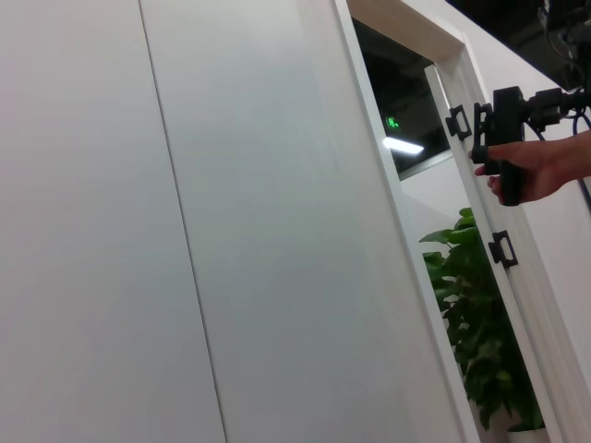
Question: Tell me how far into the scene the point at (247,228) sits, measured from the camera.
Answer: around 87.8 centimeters

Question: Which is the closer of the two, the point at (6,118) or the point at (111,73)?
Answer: the point at (6,118)

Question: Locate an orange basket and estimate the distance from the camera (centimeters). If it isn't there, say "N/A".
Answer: N/A

